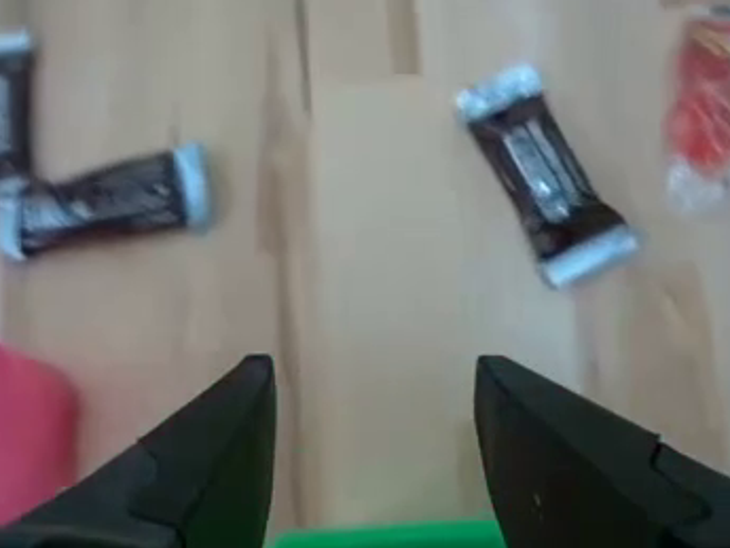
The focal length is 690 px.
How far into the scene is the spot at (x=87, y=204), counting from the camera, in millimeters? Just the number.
255
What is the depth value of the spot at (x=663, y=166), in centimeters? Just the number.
24.5
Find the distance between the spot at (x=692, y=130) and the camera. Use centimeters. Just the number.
24.2
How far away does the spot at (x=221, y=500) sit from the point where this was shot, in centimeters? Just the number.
6.8
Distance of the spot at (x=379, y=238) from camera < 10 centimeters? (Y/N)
N
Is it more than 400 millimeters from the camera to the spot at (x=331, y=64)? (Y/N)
N
